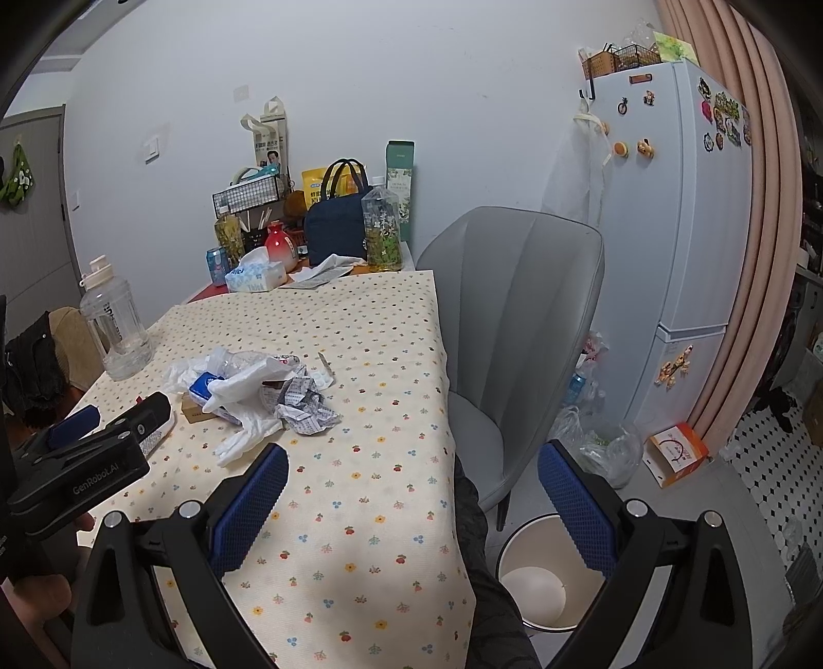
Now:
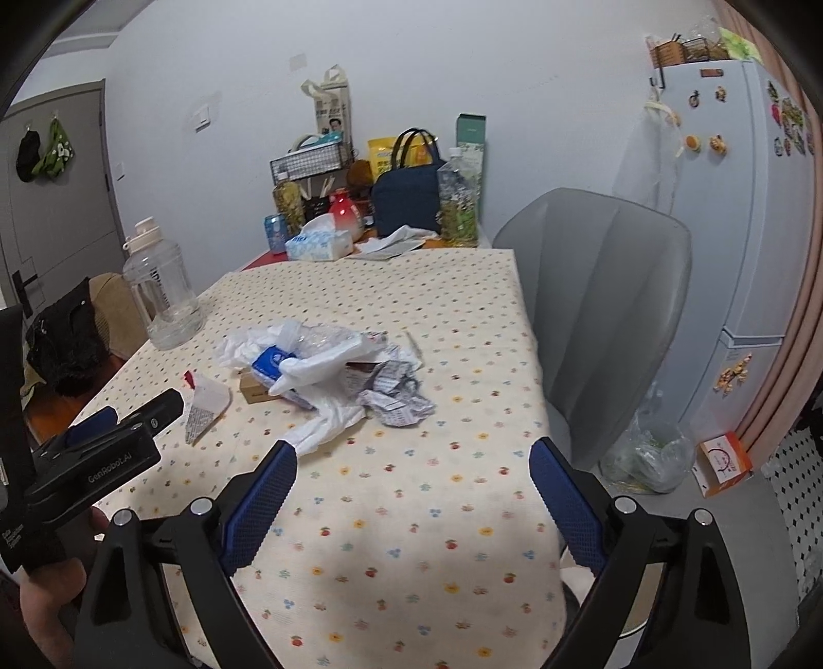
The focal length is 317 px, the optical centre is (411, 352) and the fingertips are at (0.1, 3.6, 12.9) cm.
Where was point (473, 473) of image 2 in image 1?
[371, 471]
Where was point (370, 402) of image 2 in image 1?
[283, 415]
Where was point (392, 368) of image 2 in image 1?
[297, 384]
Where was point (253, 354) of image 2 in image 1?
[191, 380]
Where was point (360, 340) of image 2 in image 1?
[266, 361]
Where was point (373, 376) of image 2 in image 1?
[283, 392]
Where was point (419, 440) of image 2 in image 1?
[326, 445]
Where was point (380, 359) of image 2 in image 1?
[287, 377]
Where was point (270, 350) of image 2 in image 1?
[204, 375]
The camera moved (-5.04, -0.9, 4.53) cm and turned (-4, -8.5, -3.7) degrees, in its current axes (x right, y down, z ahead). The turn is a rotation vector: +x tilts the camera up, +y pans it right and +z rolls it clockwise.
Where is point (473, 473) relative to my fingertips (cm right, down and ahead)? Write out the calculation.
In image 1: (371, 471)
Lens distortion: too large to triangulate
Depth by eye ≈ 23.1 cm
Right of the camera ≈ 4.9 cm
Down from the camera ≈ 9.4 cm
Offset = (right, down, depth) − fingertips = (4.9, 9.4, 23.1) − (0.1, 3.6, 12.9) = (4.8, 5.8, 10.2) cm
If I closed now, would that point be between the fingertips? no
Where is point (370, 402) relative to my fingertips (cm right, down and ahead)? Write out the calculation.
In image 1: (283, 415)
Lens distortion: too large to triangulate
Depth by eye ≈ 26.9 cm
Right of the camera = (x − centre x) × depth / focal length = (370 − 411) × 26.9 / 317 = -3.5 cm
Down from the camera = (y − centre y) × depth / focal length = (402 − 352) × 26.9 / 317 = 4.2 cm
Offset = (right, down, depth) − fingertips = (-3.5, 4.2, 26.9) − (0.1, 3.6, 12.9) = (-3.6, 0.6, 14.0) cm
If I closed now, would that point be between the fingertips? no
